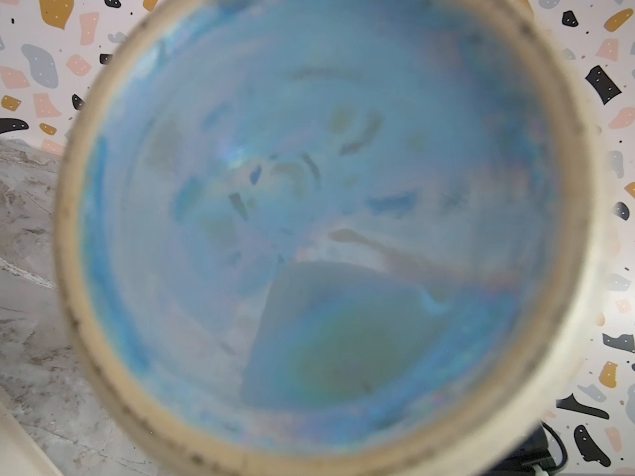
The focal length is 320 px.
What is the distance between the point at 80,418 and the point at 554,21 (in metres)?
0.823

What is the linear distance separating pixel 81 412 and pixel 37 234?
0.682 ft

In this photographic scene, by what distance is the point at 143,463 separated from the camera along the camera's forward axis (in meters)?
0.270

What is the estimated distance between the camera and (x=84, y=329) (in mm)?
55

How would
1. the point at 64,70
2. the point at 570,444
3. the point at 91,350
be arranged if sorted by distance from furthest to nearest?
1. the point at 570,444
2. the point at 64,70
3. the point at 91,350

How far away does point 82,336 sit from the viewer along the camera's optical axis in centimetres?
5.5

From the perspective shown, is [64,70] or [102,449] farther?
[64,70]

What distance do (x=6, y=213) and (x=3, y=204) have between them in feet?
0.050

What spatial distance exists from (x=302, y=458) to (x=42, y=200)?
1.532 feet

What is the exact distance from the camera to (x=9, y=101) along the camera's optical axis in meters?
0.372

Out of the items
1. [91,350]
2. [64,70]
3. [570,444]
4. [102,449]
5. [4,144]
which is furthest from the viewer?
[570,444]

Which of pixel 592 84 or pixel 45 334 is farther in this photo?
pixel 592 84

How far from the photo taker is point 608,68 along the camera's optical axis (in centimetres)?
58.9

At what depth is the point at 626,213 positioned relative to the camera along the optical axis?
577 millimetres

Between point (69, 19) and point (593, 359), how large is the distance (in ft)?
2.870

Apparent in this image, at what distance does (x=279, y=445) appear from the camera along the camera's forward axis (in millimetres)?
68

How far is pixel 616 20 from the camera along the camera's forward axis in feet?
1.929

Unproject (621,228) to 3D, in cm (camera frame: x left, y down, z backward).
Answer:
(-45.0, -1.0, -57.6)

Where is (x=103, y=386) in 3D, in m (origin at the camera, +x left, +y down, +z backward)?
(0.042, 0.027, -0.054)

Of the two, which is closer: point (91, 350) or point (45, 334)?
point (91, 350)

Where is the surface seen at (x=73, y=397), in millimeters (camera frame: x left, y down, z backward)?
(229, 140, -252)

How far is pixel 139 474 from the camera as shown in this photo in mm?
262

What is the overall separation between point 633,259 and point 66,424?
772 millimetres
